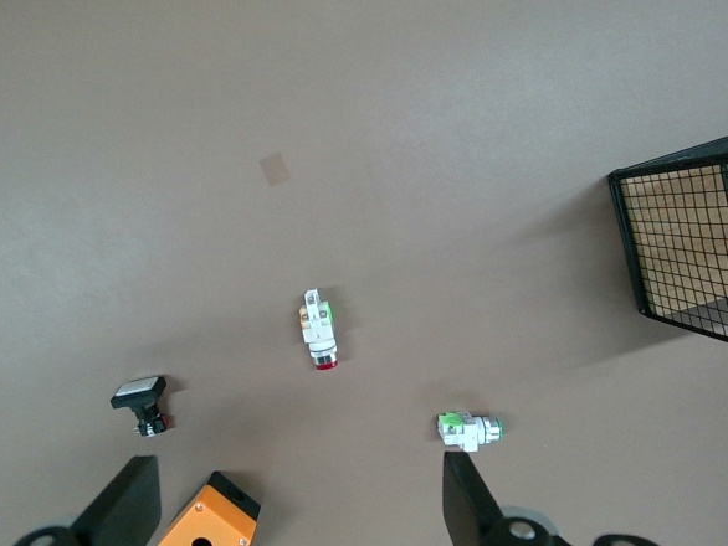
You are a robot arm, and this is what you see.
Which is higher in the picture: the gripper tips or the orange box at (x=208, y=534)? the gripper tips
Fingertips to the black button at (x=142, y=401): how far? approx. 40.0 cm
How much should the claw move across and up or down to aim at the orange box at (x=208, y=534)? 12.1 cm to the left, 22.5 cm down
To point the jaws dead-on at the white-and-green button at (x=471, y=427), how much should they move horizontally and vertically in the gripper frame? 15.3 cm to the right, 11.8 cm down
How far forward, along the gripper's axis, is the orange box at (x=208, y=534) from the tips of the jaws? approx. 31.1 cm
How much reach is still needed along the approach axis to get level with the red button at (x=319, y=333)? approx. 32.5 cm
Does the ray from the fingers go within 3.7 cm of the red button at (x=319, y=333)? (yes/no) yes
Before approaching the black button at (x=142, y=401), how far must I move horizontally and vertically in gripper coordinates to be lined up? 19.4 cm to the left, 9.3 cm down
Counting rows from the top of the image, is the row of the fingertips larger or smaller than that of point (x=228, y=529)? smaller
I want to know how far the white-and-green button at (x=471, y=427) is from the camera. approx. 50.3 cm
